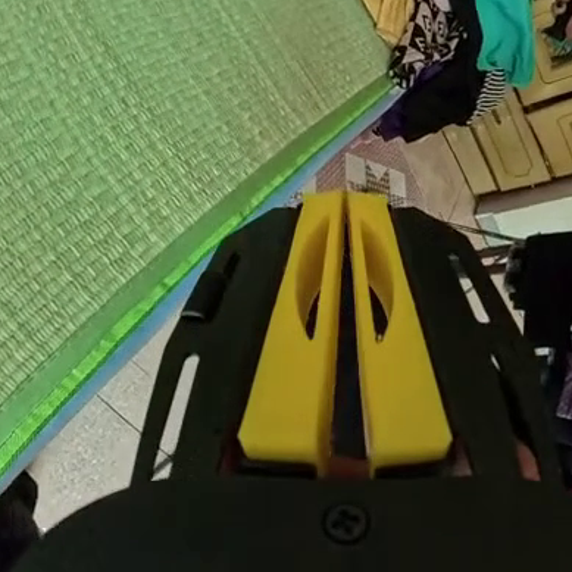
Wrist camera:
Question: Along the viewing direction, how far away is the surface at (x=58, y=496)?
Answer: 68.7 cm.

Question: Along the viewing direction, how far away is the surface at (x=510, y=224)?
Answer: 171.1 cm.

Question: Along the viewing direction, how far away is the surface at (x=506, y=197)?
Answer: 172.0 cm.

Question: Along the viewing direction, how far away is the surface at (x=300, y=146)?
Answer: 36.5 cm.

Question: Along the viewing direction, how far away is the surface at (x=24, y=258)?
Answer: 22.3 cm.

